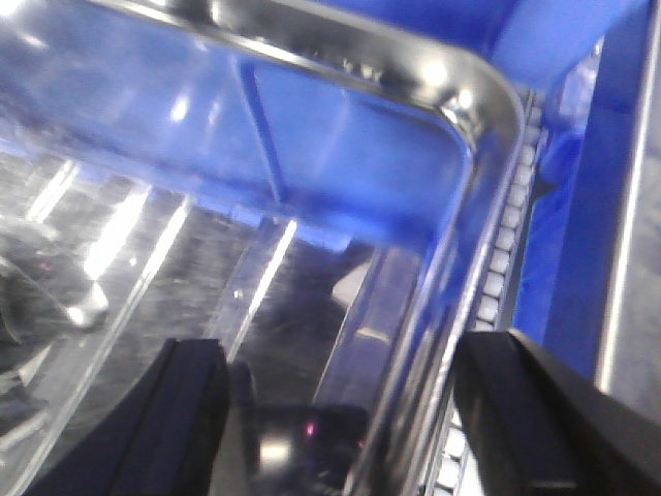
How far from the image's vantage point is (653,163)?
8.58 inches

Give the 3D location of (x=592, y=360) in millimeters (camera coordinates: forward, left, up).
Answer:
(188, -97, -48)

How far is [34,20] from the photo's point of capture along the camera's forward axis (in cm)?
22.2

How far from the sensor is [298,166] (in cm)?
27.3

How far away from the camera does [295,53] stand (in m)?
0.195

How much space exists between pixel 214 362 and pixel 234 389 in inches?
7.14

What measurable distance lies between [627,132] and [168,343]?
22.4 cm

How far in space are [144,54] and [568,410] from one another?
208mm

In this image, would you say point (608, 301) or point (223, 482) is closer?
point (608, 301)

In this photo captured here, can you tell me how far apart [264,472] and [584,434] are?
0.211 metres

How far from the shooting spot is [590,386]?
9.3 centimetres

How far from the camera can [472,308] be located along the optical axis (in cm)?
15.7

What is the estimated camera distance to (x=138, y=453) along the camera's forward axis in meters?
0.079

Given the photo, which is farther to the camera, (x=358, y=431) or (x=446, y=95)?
(x=358, y=431)

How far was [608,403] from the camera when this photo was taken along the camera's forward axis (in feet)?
0.284

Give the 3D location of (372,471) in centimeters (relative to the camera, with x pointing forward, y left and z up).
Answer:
(14.7, -1.3, -6.9)

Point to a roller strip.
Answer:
(506, 249)

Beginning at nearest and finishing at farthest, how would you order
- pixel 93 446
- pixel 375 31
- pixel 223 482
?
pixel 93 446, pixel 375 31, pixel 223 482
